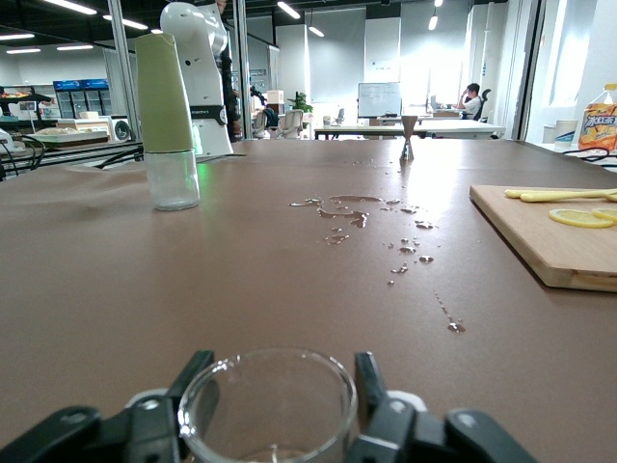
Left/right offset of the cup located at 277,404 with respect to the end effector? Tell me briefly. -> 0.3 cm left, approximately.
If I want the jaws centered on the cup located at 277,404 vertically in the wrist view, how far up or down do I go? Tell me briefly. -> Should be 0.7 cm down.
